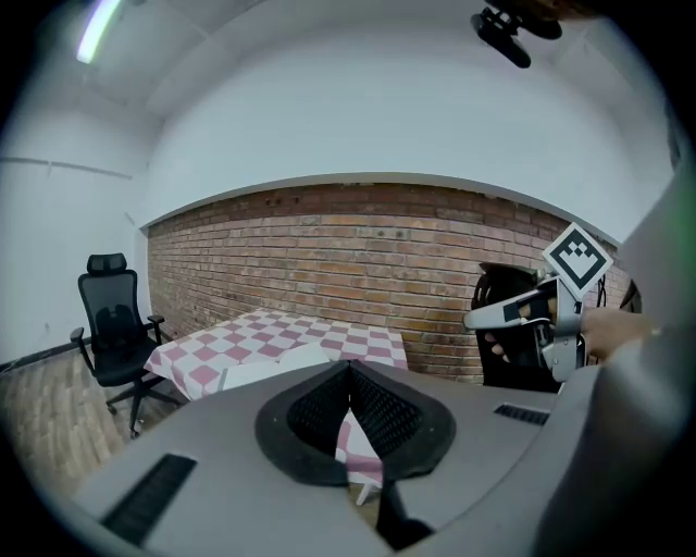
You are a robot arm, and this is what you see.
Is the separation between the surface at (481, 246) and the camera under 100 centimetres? yes
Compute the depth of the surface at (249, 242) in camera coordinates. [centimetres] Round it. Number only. 91
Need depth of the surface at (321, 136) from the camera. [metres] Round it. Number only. 0.61
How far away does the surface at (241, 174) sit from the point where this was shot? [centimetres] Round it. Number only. 72
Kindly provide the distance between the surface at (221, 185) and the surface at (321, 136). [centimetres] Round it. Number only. 66
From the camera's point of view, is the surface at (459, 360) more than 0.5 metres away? yes
